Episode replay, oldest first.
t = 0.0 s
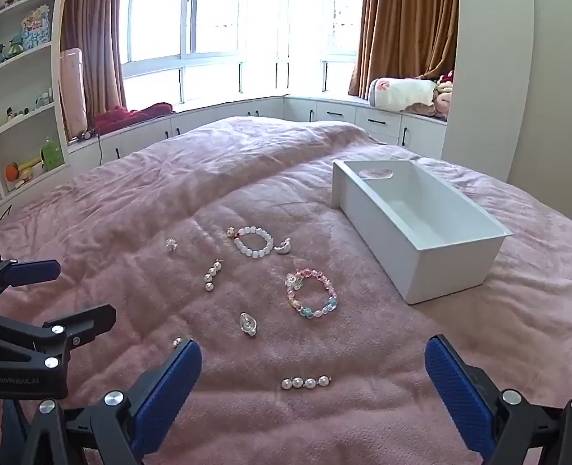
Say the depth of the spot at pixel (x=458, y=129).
about 44.9 inches
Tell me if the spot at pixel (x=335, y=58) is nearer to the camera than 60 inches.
no
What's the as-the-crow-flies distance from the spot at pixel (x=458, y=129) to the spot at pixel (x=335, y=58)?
about 68.8 inches
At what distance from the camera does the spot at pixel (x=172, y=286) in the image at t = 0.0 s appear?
about 14.6 inches
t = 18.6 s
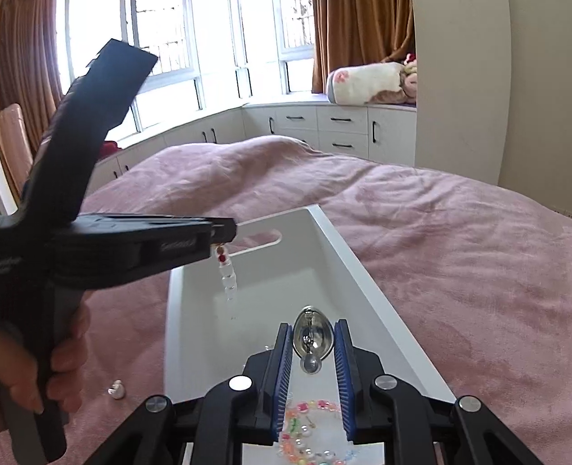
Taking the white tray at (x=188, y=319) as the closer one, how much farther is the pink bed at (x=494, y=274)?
about 2.2 inches
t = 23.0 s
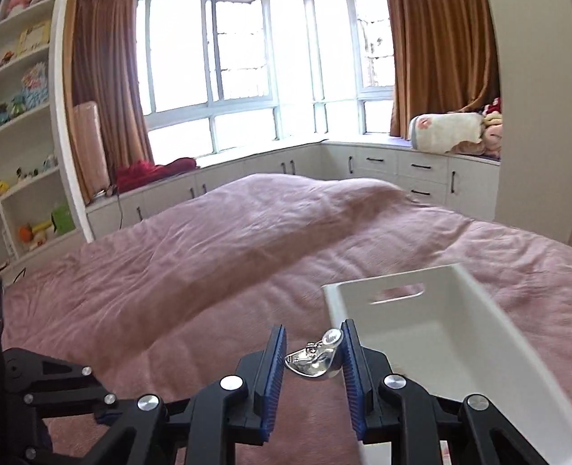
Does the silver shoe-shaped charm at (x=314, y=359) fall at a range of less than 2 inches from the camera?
no
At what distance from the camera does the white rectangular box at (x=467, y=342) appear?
about 10.6 inches
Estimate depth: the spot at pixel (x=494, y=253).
about 18.3 inches
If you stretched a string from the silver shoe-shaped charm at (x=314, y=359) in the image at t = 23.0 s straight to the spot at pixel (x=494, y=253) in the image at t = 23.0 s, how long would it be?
about 22.0 inches
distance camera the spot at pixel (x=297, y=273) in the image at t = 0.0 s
about 15.5 inches
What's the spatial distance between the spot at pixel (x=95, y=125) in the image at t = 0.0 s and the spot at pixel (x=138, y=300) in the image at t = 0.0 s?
about 65.9 inches
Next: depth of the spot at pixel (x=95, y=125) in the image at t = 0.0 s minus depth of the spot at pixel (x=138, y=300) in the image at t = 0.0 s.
about 40.9 inches
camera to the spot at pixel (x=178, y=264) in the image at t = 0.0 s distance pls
about 15.8 inches
